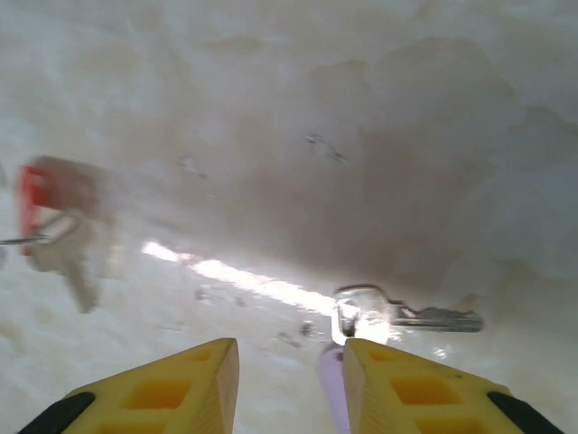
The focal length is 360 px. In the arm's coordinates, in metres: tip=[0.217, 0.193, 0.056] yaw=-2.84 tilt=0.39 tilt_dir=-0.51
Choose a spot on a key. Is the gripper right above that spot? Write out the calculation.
Key: pixel (59, 253)
Spot straight below the gripper: (322, 293)
Gap right in the image ≈ -0.121 m
Gap up in the image ≈ 0.009 m
Image right, in the arm's axes = (cos(yaw), sin(yaw)) = (cos(-2.84), sin(-2.84)) = (-0.955, -0.297)
Image up, in the arm's axes = (-sin(yaw), cos(yaw)) = (0.297, -0.955)
Move = gap right × image right + gap up × image up = -0.121 × (-0.955, -0.297) + 0.009 × (0.297, -0.955) = (0.118, 0.027) m
New position = tip + move = (0.217, 0.193) + (0.118, 0.027) = (0.335, 0.220) m
Distance to move = √(0.118² + 0.027²) = 0.121 m
Lined up (within 0.02 m)? 0.121 ≥ 0.02, so no
